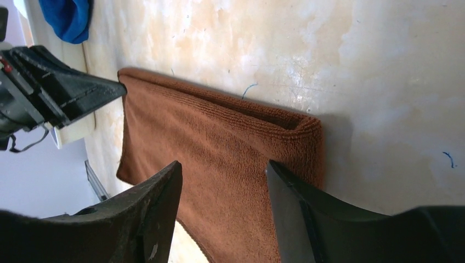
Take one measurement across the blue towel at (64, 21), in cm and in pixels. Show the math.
Actual span: about 6.9 cm
Edge pixels: (47, 21), (88, 21)
Apparent span = 88 - 47 = 41 px
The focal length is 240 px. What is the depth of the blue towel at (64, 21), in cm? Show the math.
Depth = focal length * actual span / apparent span = 240 * 6.9 / 41 = 40.4 cm
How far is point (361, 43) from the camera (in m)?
0.104
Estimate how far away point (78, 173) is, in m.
0.793
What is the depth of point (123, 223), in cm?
6.6
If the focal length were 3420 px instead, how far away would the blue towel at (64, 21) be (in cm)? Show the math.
Depth = focal length * actual span / apparent span = 3420 * 6.9 / 41 = 575.6 cm
